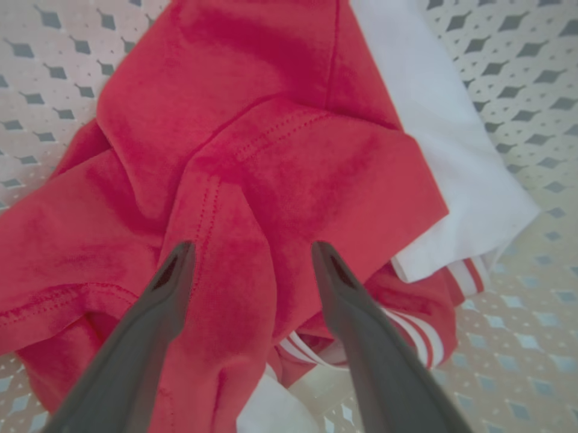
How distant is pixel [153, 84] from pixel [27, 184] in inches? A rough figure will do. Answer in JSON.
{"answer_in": 3}

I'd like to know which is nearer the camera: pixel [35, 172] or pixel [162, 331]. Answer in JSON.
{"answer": "pixel [162, 331]"}

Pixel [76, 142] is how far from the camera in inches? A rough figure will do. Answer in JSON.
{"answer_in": 5}

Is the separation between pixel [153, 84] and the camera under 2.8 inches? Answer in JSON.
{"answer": false}

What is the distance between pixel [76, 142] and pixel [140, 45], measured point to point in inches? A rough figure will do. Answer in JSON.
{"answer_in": 2}

